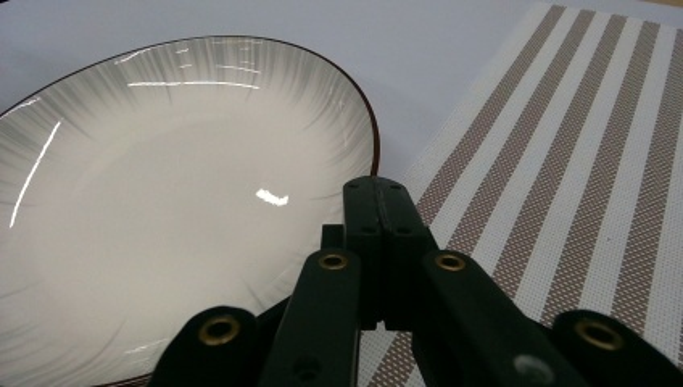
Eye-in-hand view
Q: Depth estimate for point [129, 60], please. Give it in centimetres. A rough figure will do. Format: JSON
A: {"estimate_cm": 19}
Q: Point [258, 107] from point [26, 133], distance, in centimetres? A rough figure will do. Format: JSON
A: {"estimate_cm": 11}
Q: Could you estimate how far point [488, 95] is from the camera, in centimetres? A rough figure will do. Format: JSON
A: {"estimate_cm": 23}
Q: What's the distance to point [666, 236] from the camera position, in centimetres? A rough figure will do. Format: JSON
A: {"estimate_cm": 16}
